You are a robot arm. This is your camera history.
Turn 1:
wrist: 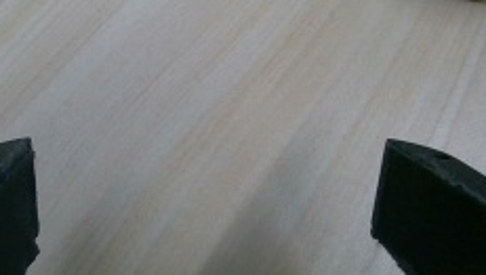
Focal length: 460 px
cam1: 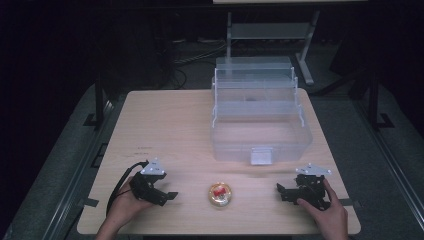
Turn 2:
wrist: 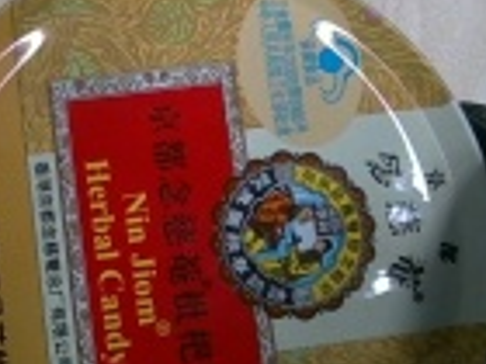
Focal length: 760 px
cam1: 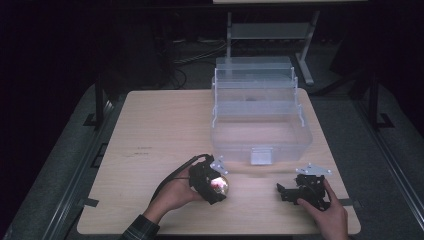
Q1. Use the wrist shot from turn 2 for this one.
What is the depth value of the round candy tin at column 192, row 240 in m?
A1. ~0.082 m

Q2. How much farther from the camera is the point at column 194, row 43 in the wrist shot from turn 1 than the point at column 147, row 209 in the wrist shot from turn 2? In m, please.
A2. 0.067 m

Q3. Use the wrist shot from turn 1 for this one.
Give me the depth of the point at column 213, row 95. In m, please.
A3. ~0.143 m

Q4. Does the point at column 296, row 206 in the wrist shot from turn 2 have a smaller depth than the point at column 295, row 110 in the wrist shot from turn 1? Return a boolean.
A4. true

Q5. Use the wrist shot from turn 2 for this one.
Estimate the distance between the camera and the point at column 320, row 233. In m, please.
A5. ~0.084 m

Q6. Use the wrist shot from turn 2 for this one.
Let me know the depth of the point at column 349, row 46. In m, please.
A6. ~0.085 m

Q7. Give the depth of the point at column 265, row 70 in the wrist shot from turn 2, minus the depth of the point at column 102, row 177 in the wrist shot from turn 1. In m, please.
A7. -0.043 m

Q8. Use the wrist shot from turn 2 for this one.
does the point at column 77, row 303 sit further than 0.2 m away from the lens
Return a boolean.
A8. false

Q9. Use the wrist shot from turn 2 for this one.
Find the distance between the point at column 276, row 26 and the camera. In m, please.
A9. ~0.084 m

